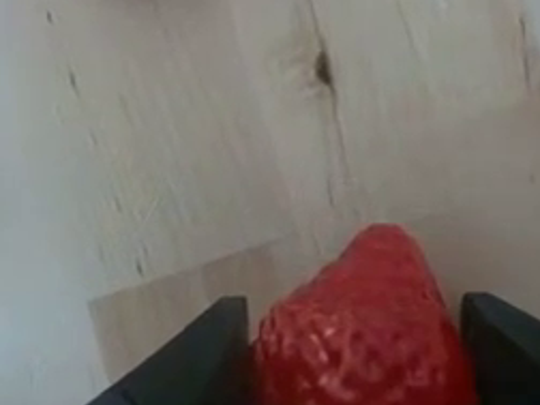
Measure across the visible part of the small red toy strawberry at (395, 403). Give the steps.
Real size ≈ 2.9 cm
Edge pixels: (253, 403), (474, 403)
Apparent size = 474 - 253 = 221 px
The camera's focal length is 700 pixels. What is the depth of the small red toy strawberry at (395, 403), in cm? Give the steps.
Depth = focal length · real size / apparent size = 700 · 2.9 / 221 = 9.2 cm
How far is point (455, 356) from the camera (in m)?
0.094
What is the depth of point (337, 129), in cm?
11.8
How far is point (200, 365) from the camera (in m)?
0.079
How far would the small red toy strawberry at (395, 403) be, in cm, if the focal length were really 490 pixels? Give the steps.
Depth = focal length · real size / apparent size = 490 · 2.9 / 221 = 6.4 cm
